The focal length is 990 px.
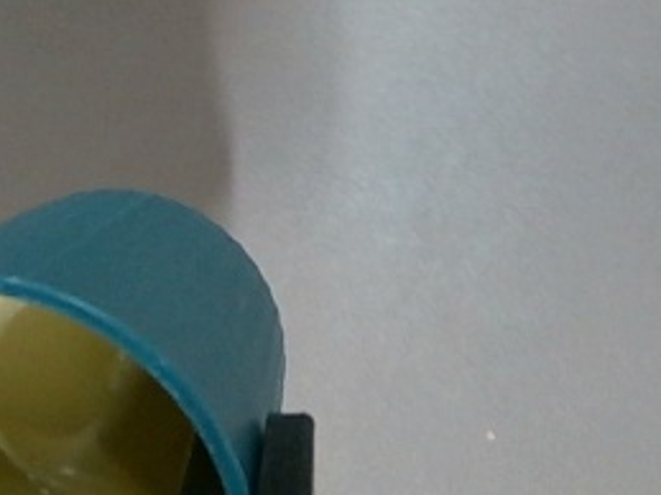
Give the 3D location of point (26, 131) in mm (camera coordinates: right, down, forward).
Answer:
(-89, -34, 286)

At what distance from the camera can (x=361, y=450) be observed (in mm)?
323

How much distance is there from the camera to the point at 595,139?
29.8 centimetres

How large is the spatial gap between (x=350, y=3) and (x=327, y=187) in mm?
55

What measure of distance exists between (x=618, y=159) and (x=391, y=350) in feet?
0.299

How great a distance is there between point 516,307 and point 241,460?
18.7 cm

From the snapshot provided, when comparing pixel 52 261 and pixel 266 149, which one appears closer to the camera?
pixel 52 261

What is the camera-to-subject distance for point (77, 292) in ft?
0.448

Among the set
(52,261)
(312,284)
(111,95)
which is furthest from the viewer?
(312,284)

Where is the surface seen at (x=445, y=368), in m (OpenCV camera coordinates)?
(0.036, 0.037, 0.317)

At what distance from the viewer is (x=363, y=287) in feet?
1.008

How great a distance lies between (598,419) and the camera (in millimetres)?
326

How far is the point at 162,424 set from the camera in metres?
0.220

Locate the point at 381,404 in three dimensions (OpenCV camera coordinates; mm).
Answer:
(16, 48, 319)

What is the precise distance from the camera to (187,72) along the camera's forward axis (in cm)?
28.4

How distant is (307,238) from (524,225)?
66 millimetres

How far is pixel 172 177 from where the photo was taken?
293 millimetres

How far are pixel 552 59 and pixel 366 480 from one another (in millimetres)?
145

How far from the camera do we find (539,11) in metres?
0.286

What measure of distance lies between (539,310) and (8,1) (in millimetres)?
185

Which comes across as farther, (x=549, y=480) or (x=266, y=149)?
(x=549, y=480)

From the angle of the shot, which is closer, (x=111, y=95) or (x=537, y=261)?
(x=111, y=95)

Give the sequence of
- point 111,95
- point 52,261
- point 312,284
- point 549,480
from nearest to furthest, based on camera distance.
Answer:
point 52,261
point 111,95
point 312,284
point 549,480
